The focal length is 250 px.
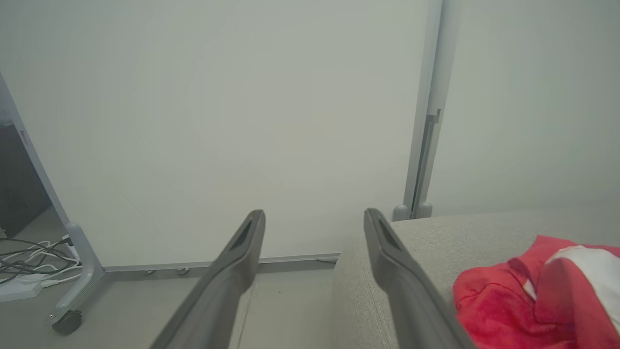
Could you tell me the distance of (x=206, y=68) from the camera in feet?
1.81

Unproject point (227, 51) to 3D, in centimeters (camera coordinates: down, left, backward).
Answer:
(-26.3, 17.8, -54.4)

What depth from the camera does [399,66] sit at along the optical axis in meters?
0.58

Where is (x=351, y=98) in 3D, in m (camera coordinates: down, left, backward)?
(-0.178, -0.097, -0.595)

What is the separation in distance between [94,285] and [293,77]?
0.83m

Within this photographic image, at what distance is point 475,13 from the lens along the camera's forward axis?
1.780 feet

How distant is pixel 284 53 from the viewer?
0.55 meters

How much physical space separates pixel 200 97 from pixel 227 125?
0.271ft

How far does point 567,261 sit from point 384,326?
17.0cm

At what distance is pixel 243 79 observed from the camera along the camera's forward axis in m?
0.57

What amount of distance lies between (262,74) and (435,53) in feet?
1.30

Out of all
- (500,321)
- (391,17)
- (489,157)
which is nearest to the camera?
(500,321)

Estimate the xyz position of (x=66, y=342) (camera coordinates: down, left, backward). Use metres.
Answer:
(0.434, 0.634, -0.568)

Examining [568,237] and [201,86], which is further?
[201,86]

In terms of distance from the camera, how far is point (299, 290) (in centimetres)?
71.5

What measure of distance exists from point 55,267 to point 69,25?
84.3 centimetres

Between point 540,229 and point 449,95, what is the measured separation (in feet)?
1.23

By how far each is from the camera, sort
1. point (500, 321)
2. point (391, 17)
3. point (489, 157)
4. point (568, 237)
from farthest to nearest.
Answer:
point (489, 157)
point (391, 17)
point (568, 237)
point (500, 321)

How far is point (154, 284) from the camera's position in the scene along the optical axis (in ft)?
2.50

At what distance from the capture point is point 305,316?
63.0 centimetres

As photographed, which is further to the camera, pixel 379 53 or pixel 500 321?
pixel 379 53

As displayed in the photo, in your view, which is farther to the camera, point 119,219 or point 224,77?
point 119,219

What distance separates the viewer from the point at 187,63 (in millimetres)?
547
